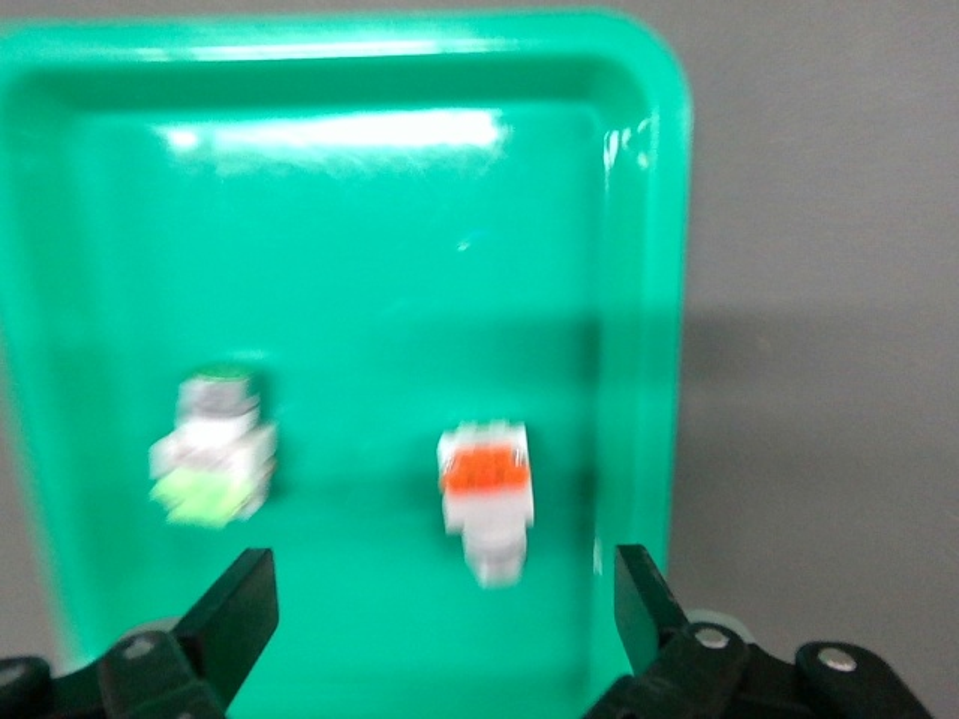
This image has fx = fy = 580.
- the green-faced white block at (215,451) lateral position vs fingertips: 10.1 centimeters to the left.
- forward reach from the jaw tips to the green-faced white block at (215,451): 7.7 centimeters.
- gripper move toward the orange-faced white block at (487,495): 1.2 centimeters to the right; 0.2 centimeters up; 7.7 centimeters forward.
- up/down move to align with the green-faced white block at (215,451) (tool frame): 2.0 centimeters up.
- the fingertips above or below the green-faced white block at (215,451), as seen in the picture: Below.
